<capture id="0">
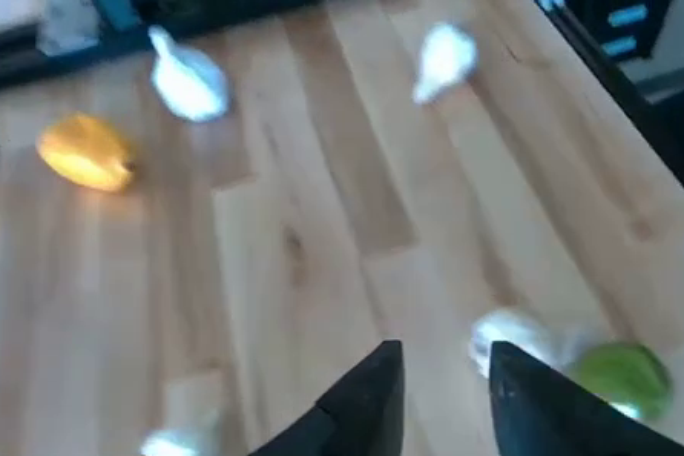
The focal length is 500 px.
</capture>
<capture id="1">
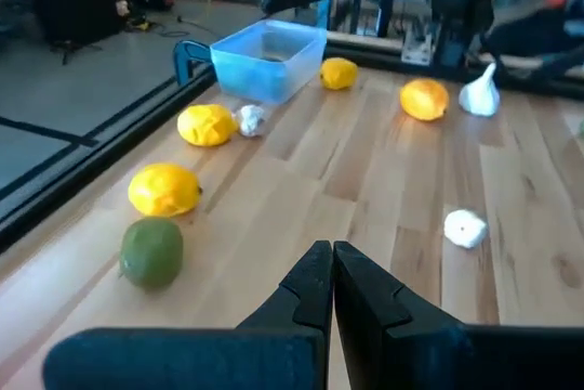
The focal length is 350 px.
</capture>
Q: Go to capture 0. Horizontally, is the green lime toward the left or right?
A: Right.
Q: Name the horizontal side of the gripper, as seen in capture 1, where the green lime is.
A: Left.
